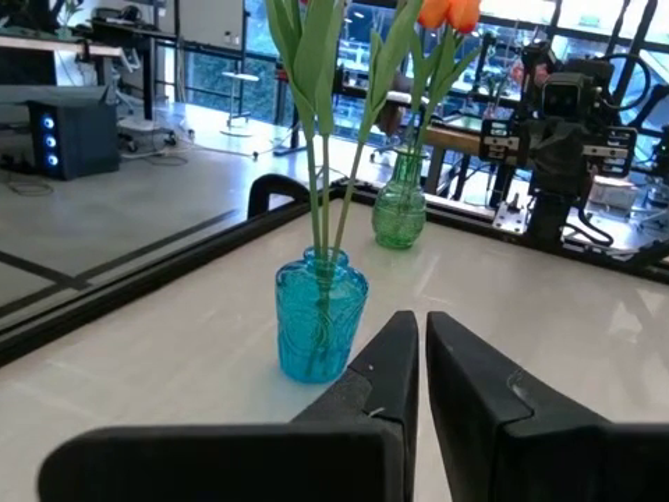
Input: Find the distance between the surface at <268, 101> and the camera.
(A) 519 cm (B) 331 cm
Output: (A) 519 cm
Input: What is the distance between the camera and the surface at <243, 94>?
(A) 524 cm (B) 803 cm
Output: (A) 524 cm
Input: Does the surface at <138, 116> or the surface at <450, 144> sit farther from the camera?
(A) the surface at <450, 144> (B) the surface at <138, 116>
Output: (B) the surface at <138, 116>
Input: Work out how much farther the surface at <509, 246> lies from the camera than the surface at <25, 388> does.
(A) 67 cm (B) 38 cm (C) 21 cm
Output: (B) 38 cm
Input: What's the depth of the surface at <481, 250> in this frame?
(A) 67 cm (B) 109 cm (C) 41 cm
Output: (A) 67 cm
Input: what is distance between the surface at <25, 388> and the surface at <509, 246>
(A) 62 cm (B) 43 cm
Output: (A) 62 cm
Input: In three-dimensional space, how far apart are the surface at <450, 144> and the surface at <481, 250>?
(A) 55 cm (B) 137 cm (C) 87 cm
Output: (B) 137 cm
